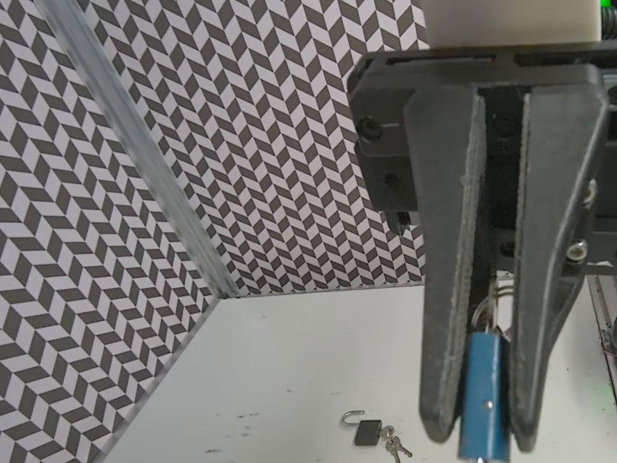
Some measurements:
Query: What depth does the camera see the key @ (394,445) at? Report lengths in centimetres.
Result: Maybe 51.4 cm.
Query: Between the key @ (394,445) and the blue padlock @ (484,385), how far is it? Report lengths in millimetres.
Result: approx 493 mm
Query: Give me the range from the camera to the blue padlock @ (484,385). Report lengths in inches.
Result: Its depth is about 3.2 in.
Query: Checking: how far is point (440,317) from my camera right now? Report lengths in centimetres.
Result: Maybe 8.7 cm.
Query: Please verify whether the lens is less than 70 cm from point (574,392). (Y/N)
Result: Y
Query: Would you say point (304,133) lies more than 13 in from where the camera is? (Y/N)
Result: Y
